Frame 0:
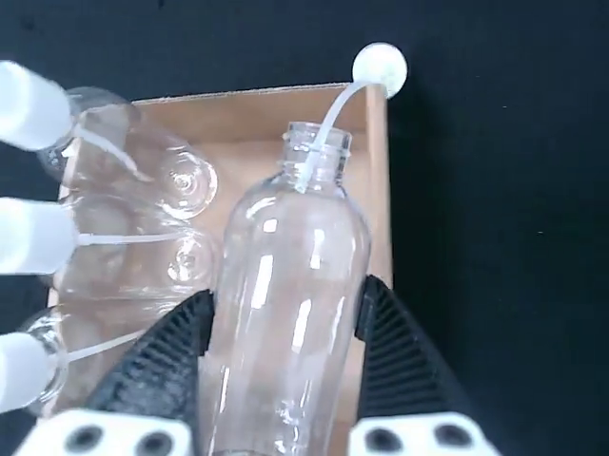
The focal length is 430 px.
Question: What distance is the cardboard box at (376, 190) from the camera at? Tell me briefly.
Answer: Around 165 millimeters.

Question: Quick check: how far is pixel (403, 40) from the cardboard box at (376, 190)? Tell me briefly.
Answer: Best guess: 104 millimeters.

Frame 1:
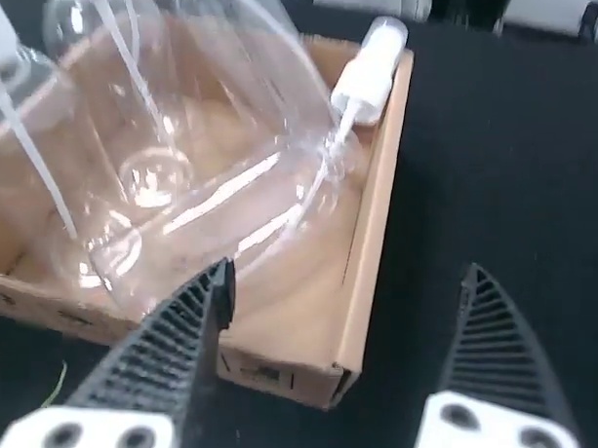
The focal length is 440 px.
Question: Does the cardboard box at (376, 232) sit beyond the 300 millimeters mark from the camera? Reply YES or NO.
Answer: NO

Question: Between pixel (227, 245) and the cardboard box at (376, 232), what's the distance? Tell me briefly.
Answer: About 78 millimeters.

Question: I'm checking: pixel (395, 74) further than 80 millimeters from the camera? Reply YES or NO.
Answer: YES

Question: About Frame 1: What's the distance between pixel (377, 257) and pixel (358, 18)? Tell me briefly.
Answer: Straight line: 241 millimeters.

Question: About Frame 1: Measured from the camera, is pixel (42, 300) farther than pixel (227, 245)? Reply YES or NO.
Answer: NO

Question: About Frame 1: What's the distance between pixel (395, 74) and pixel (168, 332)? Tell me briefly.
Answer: About 155 millimeters apart.

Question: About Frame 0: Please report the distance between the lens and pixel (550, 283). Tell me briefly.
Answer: 199 millimeters or so.

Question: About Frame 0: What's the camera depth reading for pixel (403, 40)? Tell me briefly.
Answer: Roughly 224 millimeters.

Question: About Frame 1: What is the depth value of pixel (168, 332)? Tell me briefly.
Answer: Roughly 101 millimeters from the viewpoint.

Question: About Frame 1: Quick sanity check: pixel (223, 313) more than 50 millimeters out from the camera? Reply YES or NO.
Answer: YES

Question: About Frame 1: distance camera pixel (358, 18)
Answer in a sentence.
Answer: The camera is 323 millimeters from pixel (358, 18).

